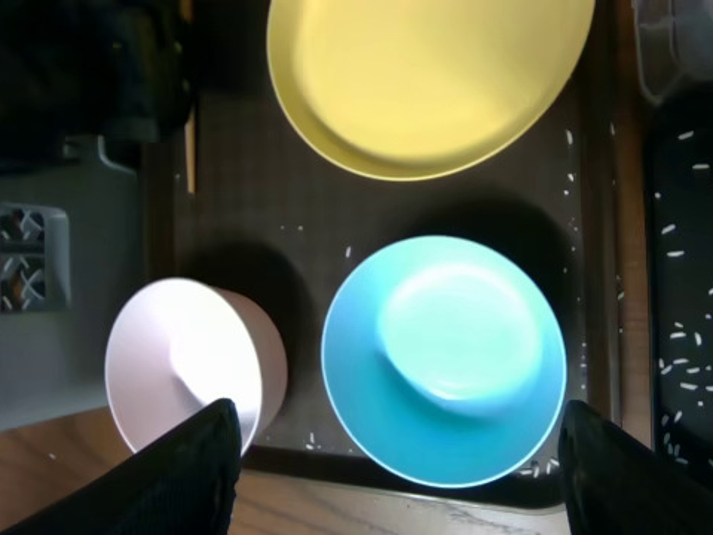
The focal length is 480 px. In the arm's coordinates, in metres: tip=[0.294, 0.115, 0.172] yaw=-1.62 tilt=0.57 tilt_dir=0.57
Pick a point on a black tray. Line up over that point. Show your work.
Black tray: pixel (284, 220)
Going straight down, the gripper lands at: (508, 337)
Error right in the image ≈ -0.143 m
Error up in the image ≈ 0.068 m
Image right, in the arm's axes = (cos(yaw), sin(yaw)) = (cos(-1.62), sin(-1.62)) = (-0.049, -0.999)
Image up, in the arm's axes = (-sin(yaw), cos(yaw)) = (0.999, -0.049)
Move = error right × image right + error up × image up = -0.143 × (-0.049, -0.999) + 0.068 × (0.999, -0.049) = (0.075, 0.140) m
New position = tip + move = (0.294, 0.115) + (0.075, 0.140) = (0.369, 0.255) m
Length of the move = √(0.075² + 0.140²) = 0.159 m
Lined up to begin with (within 0.02 m)? 0.159 ≥ 0.02, so no
